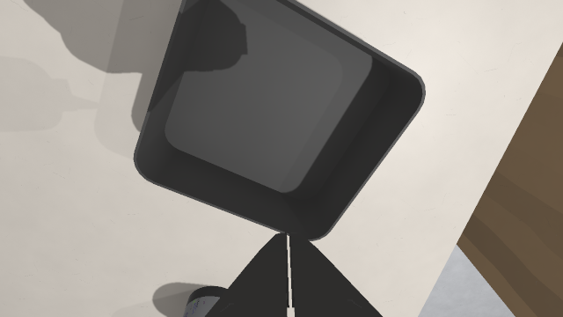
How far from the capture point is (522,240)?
544 mm

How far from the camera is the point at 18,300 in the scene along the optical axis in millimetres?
362

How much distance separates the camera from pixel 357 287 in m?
0.37

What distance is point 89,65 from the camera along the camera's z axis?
0.24 meters

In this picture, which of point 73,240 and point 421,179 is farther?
point 73,240

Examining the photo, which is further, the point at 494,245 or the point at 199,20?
the point at 494,245

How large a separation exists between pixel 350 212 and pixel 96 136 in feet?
0.88

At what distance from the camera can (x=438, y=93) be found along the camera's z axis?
0.26 m

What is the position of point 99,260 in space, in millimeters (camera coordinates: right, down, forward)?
(-215, 120, 336)

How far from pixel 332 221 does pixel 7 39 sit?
0.31m

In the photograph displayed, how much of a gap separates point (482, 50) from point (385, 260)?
24.5 cm

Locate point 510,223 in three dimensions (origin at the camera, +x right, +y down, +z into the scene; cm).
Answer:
(46.2, 13.0, 57.2)

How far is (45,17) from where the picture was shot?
223mm

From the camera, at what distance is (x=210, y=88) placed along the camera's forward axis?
248mm

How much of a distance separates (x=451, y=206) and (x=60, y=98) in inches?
15.91

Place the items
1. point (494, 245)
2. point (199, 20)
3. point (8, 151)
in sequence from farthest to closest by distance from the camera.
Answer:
point (494, 245)
point (8, 151)
point (199, 20)

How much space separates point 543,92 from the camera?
21.06 inches
